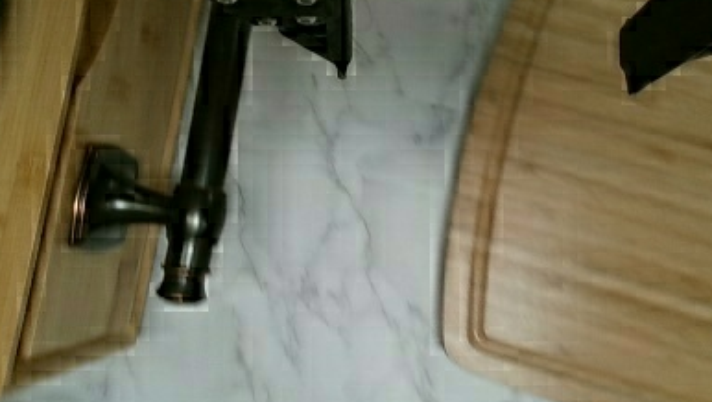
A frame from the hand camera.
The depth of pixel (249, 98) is 375 millimeters.
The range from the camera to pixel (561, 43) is 344 millimeters.
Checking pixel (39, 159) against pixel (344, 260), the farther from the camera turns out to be pixel (344, 260).
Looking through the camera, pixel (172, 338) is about 368 millimeters away.
